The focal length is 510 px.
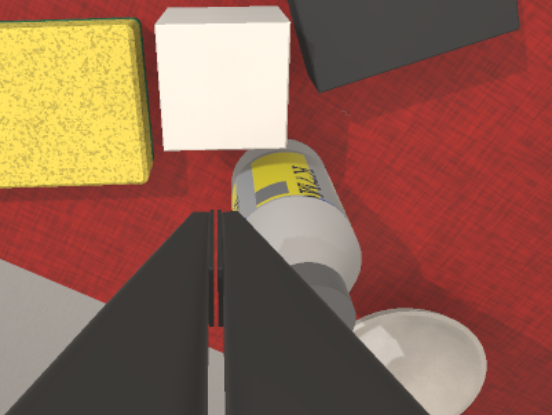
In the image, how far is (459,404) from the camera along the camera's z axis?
32.8 cm

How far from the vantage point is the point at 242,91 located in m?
0.192

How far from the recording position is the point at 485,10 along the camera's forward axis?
20.3 cm

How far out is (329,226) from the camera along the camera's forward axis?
192mm

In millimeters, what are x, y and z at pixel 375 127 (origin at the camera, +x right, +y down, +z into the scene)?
(49, -41, 259)

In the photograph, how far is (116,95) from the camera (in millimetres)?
212

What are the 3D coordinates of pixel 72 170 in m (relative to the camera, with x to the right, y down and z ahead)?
(-0.094, -0.017, 0.226)

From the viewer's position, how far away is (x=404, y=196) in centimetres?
28.0

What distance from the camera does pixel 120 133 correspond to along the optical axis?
220 millimetres

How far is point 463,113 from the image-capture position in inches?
10.23
